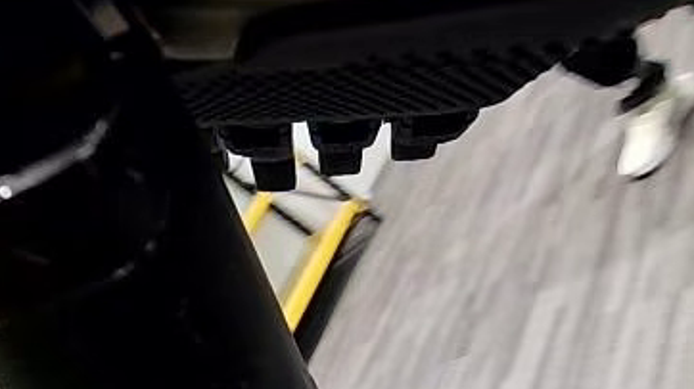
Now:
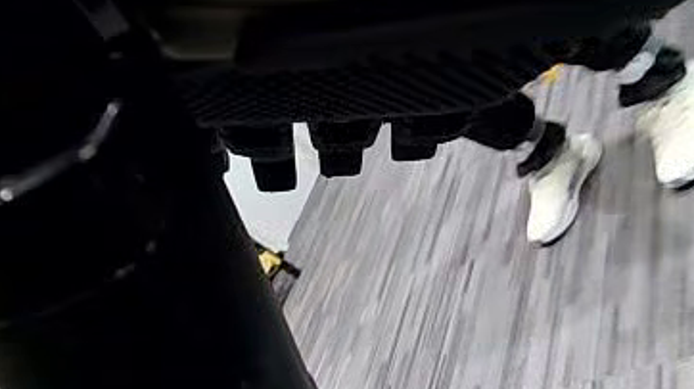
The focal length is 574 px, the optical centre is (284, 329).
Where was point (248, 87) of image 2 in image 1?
on the gripper
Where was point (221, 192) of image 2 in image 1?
on the gripper
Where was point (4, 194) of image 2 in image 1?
on the gripper
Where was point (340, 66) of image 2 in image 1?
on the gripper
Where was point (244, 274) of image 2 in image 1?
on the gripper
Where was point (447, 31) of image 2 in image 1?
on the gripper
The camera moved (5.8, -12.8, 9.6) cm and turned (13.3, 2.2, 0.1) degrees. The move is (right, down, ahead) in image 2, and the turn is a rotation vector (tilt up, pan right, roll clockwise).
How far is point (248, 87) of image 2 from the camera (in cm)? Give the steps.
In image 1: it moves with the camera, so can't triangulate
Estimated depth ≈ 6.5 cm
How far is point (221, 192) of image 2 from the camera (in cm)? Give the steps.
In image 1: it moves with the camera, so can't triangulate
Estimated depth ≈ 5.7 cm
